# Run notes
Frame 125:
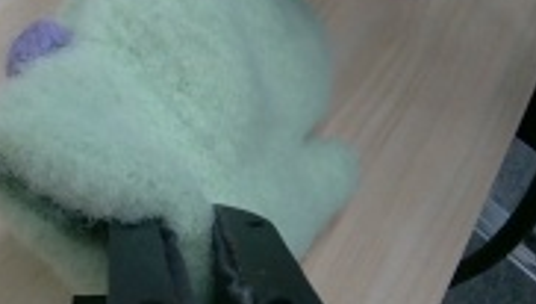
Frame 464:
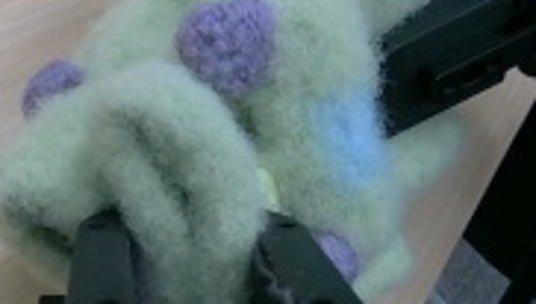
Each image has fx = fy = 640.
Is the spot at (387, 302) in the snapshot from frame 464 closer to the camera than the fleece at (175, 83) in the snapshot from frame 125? no
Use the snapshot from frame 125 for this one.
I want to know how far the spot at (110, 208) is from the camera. 9.2 centimetres
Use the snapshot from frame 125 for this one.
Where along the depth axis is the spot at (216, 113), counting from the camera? 12.4 centimetres
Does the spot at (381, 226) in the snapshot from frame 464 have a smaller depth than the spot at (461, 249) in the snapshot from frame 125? yes
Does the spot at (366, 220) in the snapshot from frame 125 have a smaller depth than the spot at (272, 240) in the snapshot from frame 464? no
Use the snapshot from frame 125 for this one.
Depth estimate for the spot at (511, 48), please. 26.7 centimetres
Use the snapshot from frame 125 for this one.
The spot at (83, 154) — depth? 9.2 centimetres
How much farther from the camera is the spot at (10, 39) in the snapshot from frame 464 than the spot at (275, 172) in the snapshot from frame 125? 2.4 centimetres
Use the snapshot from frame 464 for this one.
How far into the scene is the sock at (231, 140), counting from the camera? 9.4 centimetres
